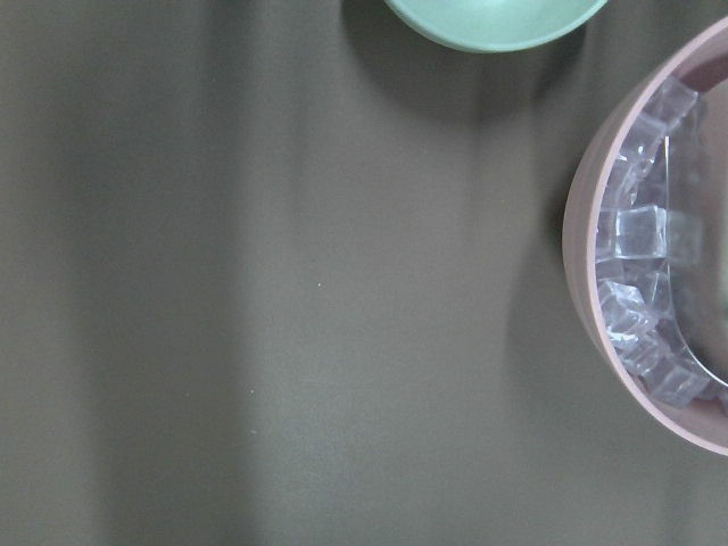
[request] How far does the camera sit from the point at <247, 371>? Reply in plain English.
[reply] 30.8 cm from the camera.
[request] Do you think the point at <221, 108> or the point at <592, 300> is closer to the camera? Reply in plain English.
[reply] The point at <592, 300> is in front.
[request] Along the viewing direction, how far away is the point at <208, 325>? Reply in plain English.
[reply] Its depth is about 30.3 cm.
[request] Estimate the real-world distance between the point at <319, 433> and the point at <247, 371>. Reply in plain English.
[reply] Around 5.8 cm.
[request] Check: the point at <319, 433> nearer than 22 cm to camera?
[reply] no
[request] How far away from the viewer does the point at <531, 99> sit? Reply in plain English.
[reply] The point at <531, 99> sits about 29.6 cm away.
